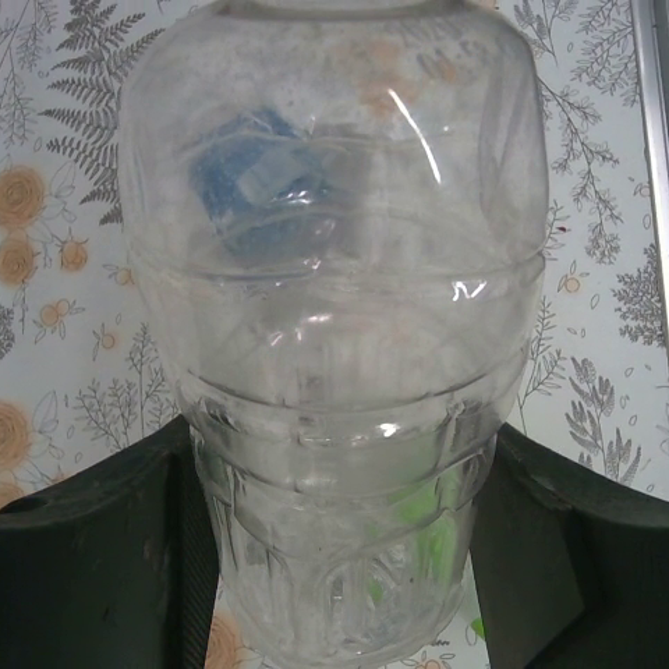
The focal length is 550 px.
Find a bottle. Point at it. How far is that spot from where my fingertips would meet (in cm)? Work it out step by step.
Where the fingertips would meet: pixel (343, 404), depth ≈ 14.9 cm
Bottle: pixel (333, 184), depth ≈ 30.4 cm
Ahead = object depth - fingertip depth = 30.4 - 14.9 = 15.5 cm
Right of the fingertips ≈ -0.4 cm
Down from the fingertips ≈ -10.3 cm
Total distance = sqrt(ahead^2 + right^2 + down^2) = sqrt(15.5^2 + (-0.4)^2 + (-10.3)^2) = 18.6 cm
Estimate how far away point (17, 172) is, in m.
0.340
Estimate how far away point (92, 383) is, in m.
0.320
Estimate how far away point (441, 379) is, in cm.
29.5
